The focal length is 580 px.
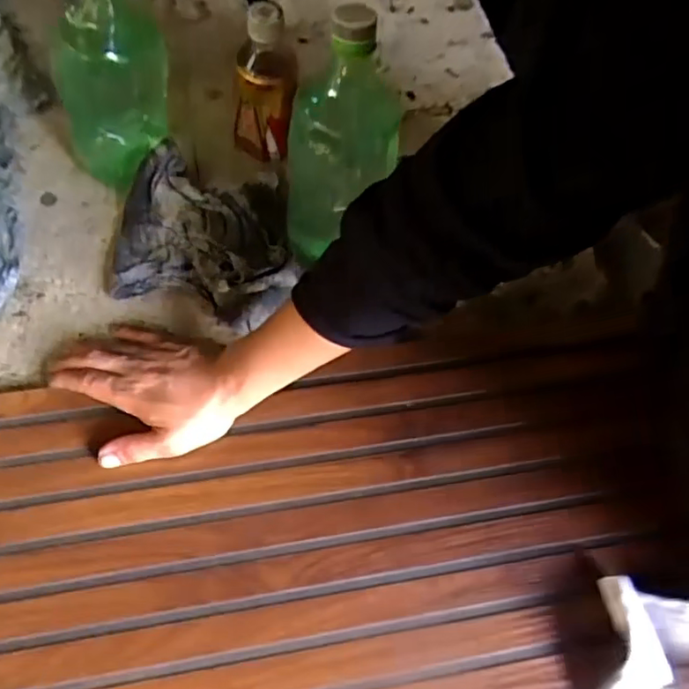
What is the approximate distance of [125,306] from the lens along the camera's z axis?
19.89 inches

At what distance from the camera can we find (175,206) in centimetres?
53.0

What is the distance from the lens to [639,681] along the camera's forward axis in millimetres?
374

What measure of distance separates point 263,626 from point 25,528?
0.604ft

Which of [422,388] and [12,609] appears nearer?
[12,609]

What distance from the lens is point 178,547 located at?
1.315ft

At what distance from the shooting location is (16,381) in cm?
46.3

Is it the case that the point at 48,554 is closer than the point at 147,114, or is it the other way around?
the point at 48,554

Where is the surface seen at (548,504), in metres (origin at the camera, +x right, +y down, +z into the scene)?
(0.155, 0.123, 0.446)

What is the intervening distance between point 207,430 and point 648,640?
1.099 feet

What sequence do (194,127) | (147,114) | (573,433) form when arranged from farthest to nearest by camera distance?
(194,127)
(147,114)
(573,433)

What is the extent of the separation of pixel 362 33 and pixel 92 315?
0.31 m

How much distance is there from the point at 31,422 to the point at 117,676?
0.647 ft

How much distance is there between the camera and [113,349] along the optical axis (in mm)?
456

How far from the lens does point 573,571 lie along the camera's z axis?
424 mm

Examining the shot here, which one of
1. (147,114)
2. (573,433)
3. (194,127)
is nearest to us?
(573,433)

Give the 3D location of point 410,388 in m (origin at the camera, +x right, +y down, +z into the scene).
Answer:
(0.053, 0.037, 0.481)

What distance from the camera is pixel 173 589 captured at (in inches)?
15.19

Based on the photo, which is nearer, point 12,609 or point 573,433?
point 12,609

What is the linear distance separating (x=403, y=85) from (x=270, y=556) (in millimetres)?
537

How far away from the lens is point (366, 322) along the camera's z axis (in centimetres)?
36.3

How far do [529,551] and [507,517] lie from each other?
2.7 cm

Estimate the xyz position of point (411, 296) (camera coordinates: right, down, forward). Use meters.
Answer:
(0.039, -0.028, 0.354)
